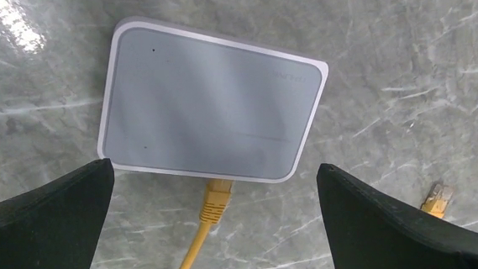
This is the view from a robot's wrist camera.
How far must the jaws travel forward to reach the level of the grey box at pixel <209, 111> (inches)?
1.3 inches
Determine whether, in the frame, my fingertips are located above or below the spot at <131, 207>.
above
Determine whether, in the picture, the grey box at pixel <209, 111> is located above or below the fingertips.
above
